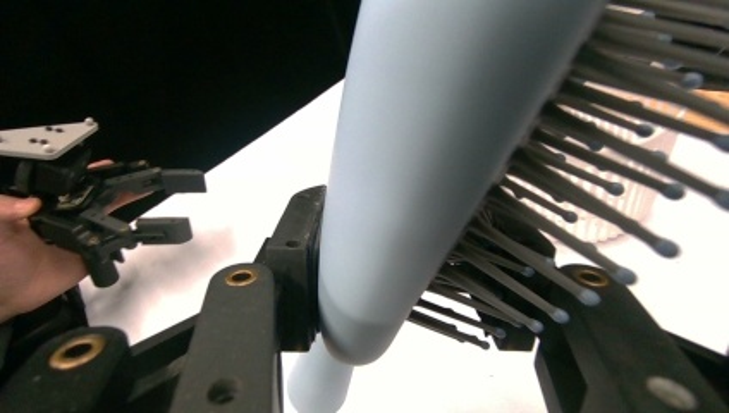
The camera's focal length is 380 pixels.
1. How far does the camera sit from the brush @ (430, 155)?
50 mm
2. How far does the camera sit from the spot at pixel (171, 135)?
1084 mm
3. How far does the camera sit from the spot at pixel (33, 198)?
292 mm
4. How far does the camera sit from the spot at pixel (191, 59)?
1069 mm
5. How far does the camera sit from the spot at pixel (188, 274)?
385 mm
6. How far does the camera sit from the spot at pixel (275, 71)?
1259 mm
